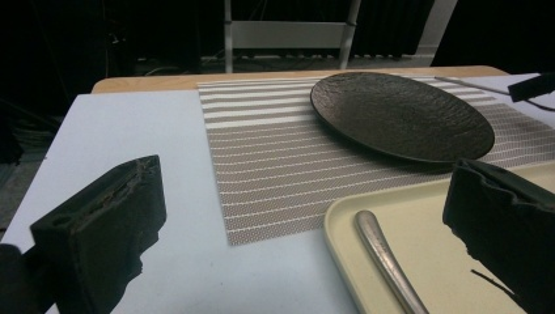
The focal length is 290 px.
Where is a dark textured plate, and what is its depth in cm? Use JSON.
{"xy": [390, 111], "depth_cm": 35.9}
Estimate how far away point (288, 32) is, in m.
1.681
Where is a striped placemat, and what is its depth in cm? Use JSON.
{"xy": [288, 166], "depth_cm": 27.0}
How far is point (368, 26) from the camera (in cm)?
227.4
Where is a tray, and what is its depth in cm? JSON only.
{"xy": [436, 263], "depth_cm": 19.7}
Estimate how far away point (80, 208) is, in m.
0.062
